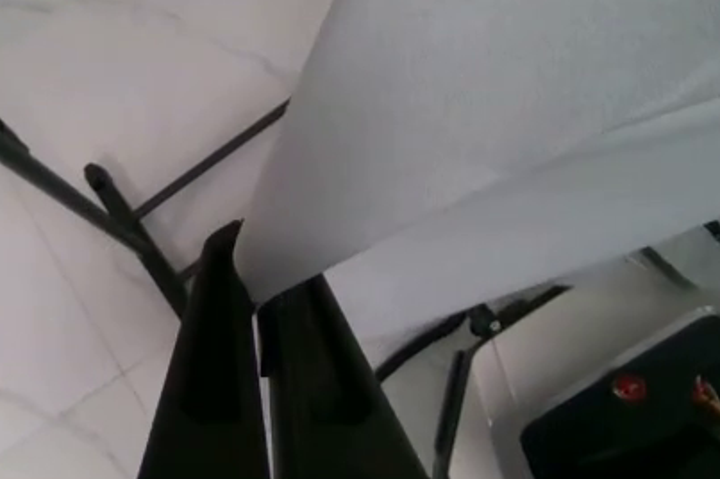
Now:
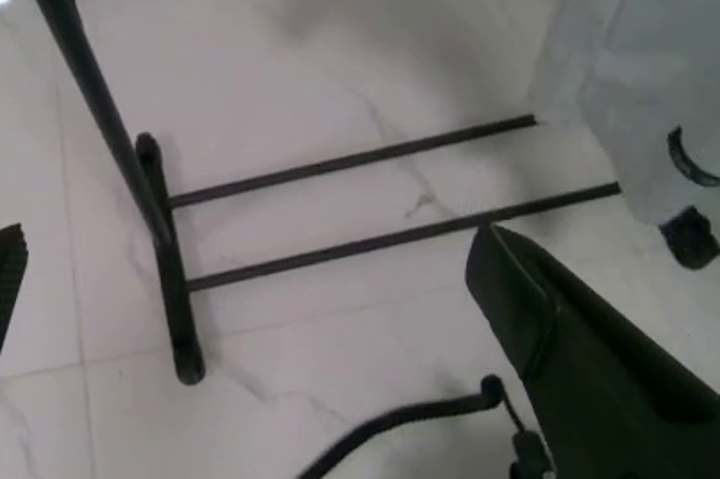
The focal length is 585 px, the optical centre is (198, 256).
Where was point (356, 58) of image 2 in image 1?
[237, 21]
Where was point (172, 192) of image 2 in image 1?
[133, 205]
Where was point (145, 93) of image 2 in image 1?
[72, 124]
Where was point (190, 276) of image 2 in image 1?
[178, 269]
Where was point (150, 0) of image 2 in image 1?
[38, 34]
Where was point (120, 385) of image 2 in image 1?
[159, 376]
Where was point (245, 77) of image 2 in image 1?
[150, 76]
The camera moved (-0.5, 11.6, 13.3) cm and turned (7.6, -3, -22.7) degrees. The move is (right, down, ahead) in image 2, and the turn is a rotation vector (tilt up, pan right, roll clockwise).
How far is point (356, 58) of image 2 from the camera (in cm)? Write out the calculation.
Match in image 1: (237, 21)
Lens distortion: small
Without the rotation = (237, 21) rotated by (-7.6, 3, 22.7) degrees = (335, 141)
Shift in y = 141 − 58 = 83 px
Pixels from centre = 141 − 256 = -115 px
Depth = (focal length × move down − pixels from centre × move ahead) ÷ shift = (585 × 11.6 − (-115) × 13.3) ÷ 83 = (6786 − (-1529.5)) ÷ 83 = 8315.5 ÷ 83 = 100.2 cm
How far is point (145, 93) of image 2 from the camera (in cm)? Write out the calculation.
Match in image 1: (72, 124)
Lens distortion: small
Without the rotation = (72, 124) rotated by (-7.6, 3, 22.7) degrees = (149, 171)
Shift in y = 171 − 93 = 78 px
Pixels from centre = 171 − 256 = -85 px
Depth = (focal length × move down − pixels from centre × move ahead) ÷ shift = (585 × 11.6 − (-85) × 13.3) ÷ 78 = (6786 − (-1130.5)) ÷ 78 = 7916.5 ÷ 78 = 101.5 cm
